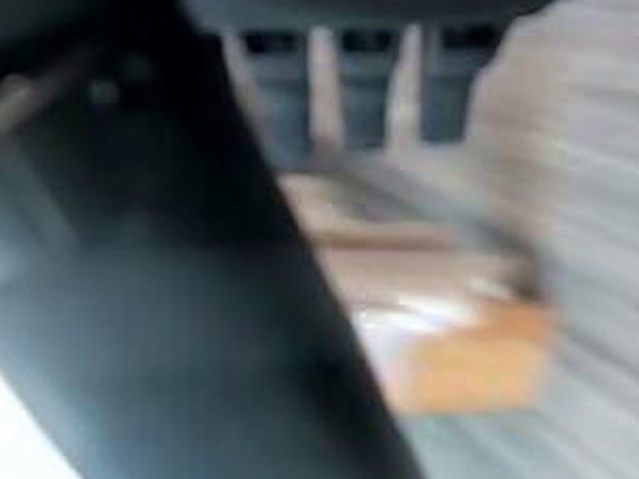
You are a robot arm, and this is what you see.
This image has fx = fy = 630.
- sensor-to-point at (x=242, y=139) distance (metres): 0.070
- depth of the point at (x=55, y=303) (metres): 0.065
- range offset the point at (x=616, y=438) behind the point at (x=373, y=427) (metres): 0.737
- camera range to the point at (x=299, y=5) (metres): 0.075
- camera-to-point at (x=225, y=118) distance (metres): 0.068
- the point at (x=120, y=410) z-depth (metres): 0.072
